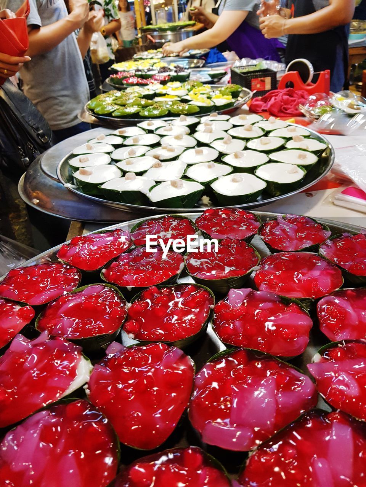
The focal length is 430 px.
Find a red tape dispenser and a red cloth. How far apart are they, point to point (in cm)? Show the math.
Red tape dispenser: pixel (305, 78), depth ~ 142.2 cm
Red cloth: pixel (280, 102), depth ~ 132.5 cm
Gap across the image ~ 15.5 cm
Depth gap = 142.2 - 132.5 = 9.7 cm
Distance = sqrt(gap across the image**2 + depth gap**2) = sqrt(15.5**2 + 9.7**2) = 18.3 cm
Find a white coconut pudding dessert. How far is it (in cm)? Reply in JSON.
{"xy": [246, 160], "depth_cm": 98.1}
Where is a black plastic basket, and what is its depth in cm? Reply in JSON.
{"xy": [255, 80], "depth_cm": 146.0}
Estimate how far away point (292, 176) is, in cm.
88.7
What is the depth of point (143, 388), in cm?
56.0
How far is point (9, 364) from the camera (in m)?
0.59
